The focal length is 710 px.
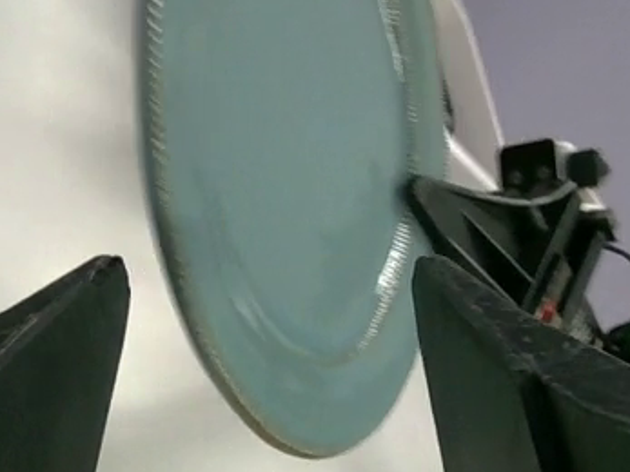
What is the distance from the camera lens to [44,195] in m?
0.384

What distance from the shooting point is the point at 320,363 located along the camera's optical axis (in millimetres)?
241

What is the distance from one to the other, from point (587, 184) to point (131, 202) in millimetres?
276

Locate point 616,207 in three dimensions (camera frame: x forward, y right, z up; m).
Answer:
(0.832, 0.350, 0.033)

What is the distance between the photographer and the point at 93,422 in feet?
0.420

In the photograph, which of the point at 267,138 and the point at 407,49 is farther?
the point at 407,49

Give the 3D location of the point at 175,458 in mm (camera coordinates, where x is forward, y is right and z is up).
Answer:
(413, -81, -127)

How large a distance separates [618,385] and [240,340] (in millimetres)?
128

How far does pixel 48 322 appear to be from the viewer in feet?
0.343

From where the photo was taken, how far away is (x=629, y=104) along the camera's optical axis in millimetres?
837

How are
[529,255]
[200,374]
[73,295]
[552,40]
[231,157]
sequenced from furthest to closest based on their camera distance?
[552,40]
[200,374]
[529,255]
[231,157]
[73,295]

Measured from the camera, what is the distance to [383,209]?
293mm

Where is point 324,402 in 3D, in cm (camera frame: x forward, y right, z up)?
(23.3, 0.3, -5.3)

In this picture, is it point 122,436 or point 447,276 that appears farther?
point 122,436

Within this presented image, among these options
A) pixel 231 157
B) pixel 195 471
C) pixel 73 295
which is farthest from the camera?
pixel 195 471

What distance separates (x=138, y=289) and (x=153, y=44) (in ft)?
0.954

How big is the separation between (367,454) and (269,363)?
43.7 centimetres

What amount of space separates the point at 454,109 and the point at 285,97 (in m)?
0.549

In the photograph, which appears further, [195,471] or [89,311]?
[195,471]

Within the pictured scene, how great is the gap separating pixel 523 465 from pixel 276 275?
0.147 m

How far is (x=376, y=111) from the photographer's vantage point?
28.8cm

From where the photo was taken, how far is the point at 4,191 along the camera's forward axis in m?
0.361

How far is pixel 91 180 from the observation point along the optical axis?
42.0 cm
